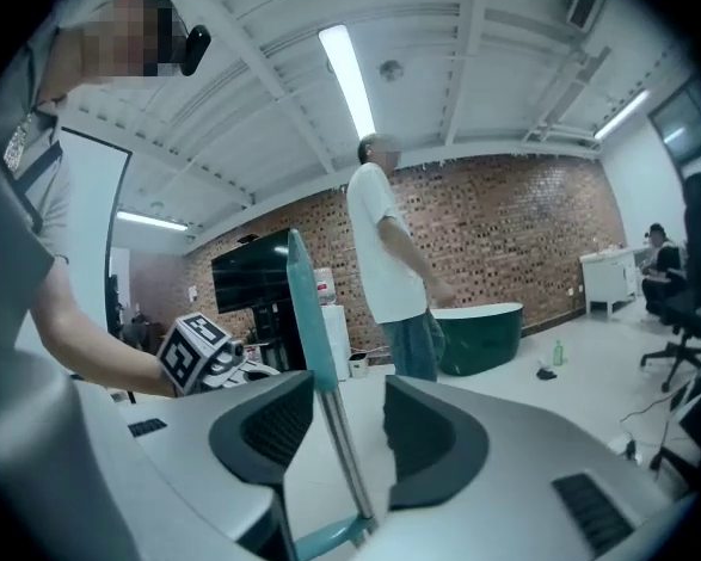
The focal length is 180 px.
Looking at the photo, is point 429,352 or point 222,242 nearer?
point 429,352

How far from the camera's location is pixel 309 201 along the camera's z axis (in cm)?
237.5

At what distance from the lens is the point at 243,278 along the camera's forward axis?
5.865ft

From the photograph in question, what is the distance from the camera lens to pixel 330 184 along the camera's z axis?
230.2 cm

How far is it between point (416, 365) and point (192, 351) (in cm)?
79.0

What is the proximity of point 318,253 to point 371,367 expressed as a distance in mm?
1577

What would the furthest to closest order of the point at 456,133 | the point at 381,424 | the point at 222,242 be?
the point at 222,242 > the point at 456,133 > the point at 381,424

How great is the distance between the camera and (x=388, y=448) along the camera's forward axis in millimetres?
800

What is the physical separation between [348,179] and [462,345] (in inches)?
91.07

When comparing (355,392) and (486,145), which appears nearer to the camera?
(355,392)

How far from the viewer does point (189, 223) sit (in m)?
2.792

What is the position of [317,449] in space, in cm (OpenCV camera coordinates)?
(-20.8, 104.7, 85.8)

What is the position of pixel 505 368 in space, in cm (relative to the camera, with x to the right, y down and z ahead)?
(139.4, 77.6, 122.2)

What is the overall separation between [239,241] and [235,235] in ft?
3.656

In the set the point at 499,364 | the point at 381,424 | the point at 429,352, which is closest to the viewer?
the point at 429,352

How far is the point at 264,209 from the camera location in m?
2.570

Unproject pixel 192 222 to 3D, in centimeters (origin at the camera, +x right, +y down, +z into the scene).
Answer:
(-308.6, -116.2, 280.4)

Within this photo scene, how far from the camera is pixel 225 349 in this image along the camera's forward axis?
21.2cm

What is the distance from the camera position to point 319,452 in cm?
82.5

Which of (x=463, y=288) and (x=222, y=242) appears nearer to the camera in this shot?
(x=463, y=288)

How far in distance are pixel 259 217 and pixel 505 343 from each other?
3477 millimetres

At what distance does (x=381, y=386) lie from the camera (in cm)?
155.6

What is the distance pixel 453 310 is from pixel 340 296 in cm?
131.8
